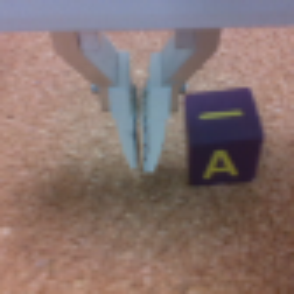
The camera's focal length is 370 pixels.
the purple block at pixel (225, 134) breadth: 3cm
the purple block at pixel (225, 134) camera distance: 17cm
